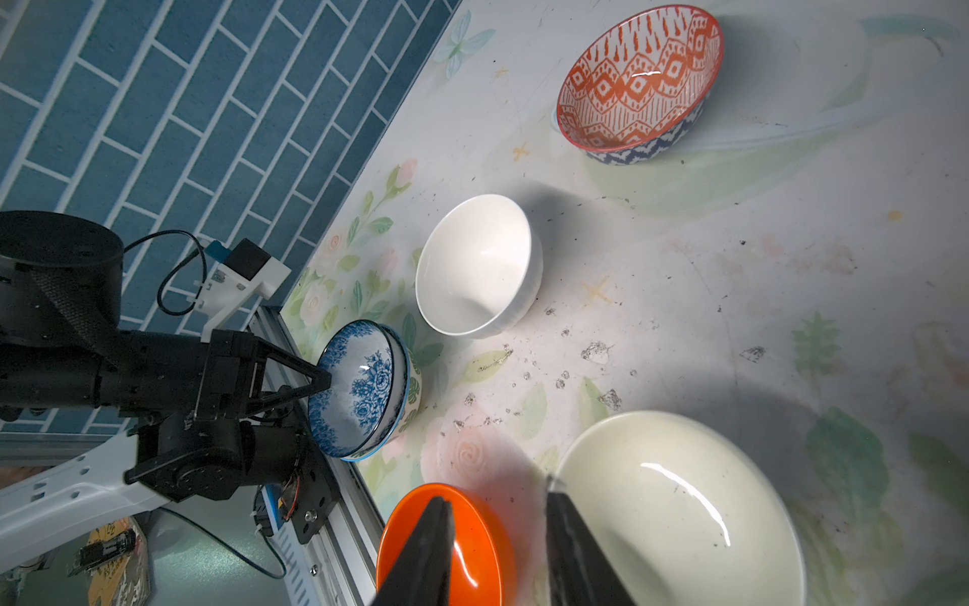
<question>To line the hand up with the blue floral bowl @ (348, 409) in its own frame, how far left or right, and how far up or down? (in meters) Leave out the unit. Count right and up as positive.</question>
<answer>-0.138, -0.141</answer>
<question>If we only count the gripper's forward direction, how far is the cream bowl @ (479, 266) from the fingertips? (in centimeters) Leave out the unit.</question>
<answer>25.6</answer>
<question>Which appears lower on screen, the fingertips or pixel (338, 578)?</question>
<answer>pixel (338, 578)</answer>
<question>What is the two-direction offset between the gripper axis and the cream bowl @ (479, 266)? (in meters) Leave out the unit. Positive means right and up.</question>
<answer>-0.009, -0.024</answer>
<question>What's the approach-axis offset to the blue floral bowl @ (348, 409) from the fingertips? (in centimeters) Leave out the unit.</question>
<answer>19.7</answer>
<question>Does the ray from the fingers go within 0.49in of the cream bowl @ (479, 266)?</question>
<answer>no</answer>
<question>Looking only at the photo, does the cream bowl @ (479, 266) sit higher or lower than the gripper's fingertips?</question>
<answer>higher</answer>
